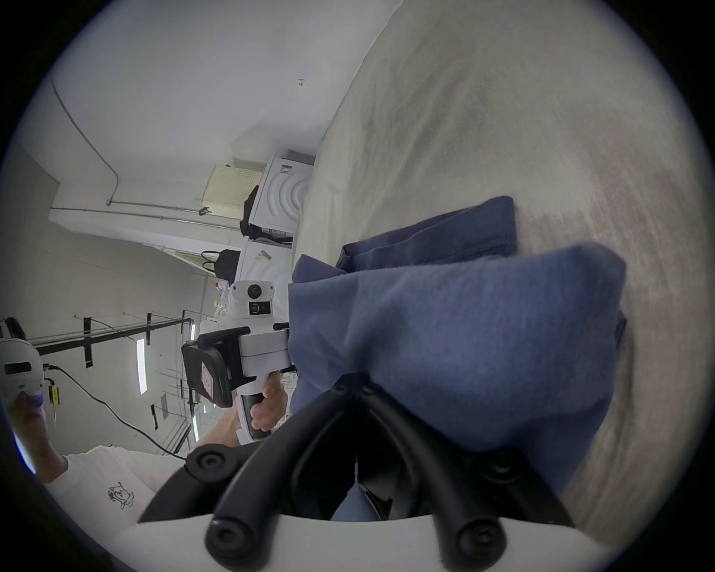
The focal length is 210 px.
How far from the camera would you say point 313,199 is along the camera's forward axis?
2.213ft

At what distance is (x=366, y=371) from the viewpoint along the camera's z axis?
0.10 meters

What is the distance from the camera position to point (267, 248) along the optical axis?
1.20 meters

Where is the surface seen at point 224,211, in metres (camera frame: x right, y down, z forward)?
(-1.051, -0.590, 1.396)

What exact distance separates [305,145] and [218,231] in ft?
4.32

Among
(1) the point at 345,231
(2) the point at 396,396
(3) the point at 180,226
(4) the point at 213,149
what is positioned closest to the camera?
(2) the point at 396,396

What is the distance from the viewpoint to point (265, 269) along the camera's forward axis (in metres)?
1.18

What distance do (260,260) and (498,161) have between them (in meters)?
1.28

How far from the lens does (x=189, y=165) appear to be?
1.39 metres

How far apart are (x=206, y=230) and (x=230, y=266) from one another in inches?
44.69

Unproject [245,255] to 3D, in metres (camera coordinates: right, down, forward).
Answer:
(-0.672, -0.185, 1.143)

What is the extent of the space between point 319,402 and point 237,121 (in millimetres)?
1694

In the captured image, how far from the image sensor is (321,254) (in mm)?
358

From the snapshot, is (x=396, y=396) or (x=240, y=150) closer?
(x=396, y=396)

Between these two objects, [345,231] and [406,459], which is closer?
[406,459]

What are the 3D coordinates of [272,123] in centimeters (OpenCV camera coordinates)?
(-56.5, -108.1, 105.7)

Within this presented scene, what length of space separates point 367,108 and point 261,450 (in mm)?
357

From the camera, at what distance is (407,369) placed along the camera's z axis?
0.08 m

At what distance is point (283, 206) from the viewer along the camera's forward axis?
1.25 meters

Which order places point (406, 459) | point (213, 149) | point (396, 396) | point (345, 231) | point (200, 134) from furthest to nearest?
1. point (213, 149)
2. point (200, 134)
3. point (345, 231)
4. point (396, 396)
5. point (406, 459)

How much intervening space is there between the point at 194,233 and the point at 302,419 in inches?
99.00

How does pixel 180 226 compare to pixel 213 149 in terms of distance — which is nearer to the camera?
pixel 213 149

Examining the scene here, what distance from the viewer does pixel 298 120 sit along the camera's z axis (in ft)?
3.42
